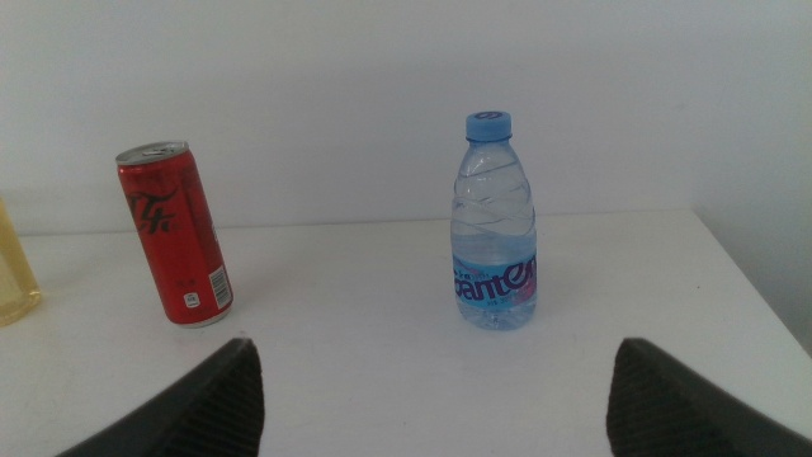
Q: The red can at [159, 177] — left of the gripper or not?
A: yes
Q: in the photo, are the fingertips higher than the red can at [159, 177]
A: No.
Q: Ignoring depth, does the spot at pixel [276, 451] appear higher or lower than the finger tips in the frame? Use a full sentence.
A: The spot at pixel [276, 451] is lower in the frame.
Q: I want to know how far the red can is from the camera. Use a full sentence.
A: The distance from the camera to the red can is 42.3 cm.
